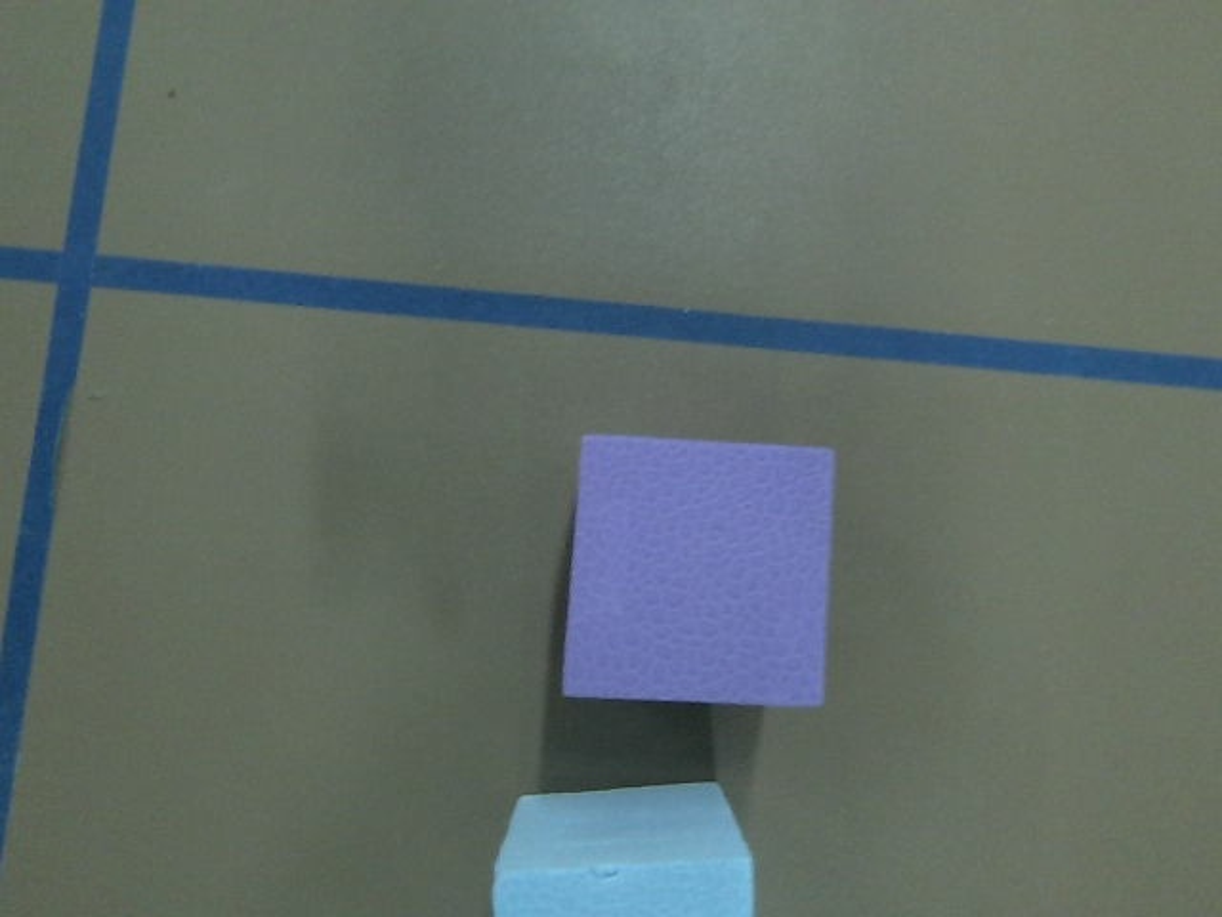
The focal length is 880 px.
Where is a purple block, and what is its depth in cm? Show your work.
Location: (701, 543)
Endpoints: (692, 699), (707, 441)
Span in pixels = sqrt((707 - 692)^2 + (699 - 441)^2) = 258 px
Actual span ≈ 6.2 cm
Distance from the camera = focal length * actual span / span in pixels = 880 * 6.2 / 258 = 21.1 cm
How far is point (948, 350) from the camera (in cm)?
28.1
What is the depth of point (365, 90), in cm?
28.2
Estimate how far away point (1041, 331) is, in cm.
28.2
